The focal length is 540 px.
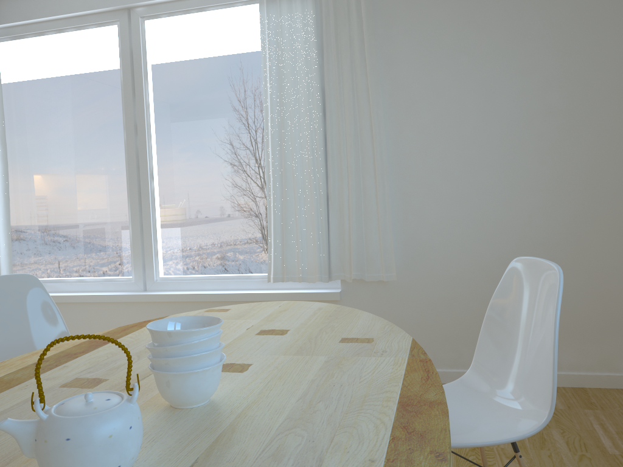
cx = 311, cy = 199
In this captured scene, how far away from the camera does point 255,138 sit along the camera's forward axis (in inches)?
137

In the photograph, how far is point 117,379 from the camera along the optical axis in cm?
124

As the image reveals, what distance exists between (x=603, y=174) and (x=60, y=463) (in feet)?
9.62

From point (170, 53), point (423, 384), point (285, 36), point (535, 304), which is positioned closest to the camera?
point (423, 384)

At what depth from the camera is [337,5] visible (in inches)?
125

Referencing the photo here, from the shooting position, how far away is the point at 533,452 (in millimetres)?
2256

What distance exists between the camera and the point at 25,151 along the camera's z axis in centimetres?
390

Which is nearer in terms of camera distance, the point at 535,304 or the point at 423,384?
the point at 423,384

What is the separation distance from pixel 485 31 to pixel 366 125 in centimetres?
84

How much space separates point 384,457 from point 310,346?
63 centimetres

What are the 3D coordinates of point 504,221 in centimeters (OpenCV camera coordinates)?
(108, 12, 302)

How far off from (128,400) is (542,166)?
2702 mm

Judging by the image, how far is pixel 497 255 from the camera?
3.03 metres

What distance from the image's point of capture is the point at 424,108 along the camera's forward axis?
3.12 metres

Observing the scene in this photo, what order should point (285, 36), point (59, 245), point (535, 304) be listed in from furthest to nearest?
point (59, 245), point (285, 36), point (535, 304)

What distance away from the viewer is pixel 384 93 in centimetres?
317

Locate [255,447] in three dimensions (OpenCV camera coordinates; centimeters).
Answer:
(-9, 40, 86)

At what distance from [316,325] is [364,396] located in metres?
0.60

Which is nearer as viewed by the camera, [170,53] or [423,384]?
[423,384]

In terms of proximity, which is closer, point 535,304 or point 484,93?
point 535,304

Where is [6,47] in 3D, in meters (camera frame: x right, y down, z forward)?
(-2.22, -1.11, 3.92)

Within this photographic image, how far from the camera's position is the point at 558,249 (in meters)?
2.96

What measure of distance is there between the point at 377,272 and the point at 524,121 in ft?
3.87
